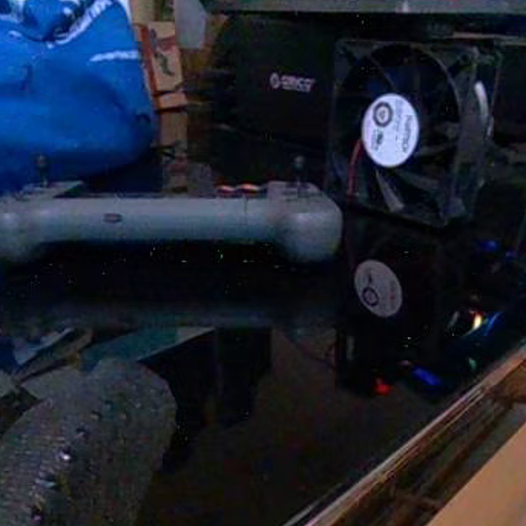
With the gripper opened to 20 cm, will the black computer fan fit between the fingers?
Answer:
Yep
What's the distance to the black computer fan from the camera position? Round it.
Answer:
Roughly 42 cm from the viewpoint.
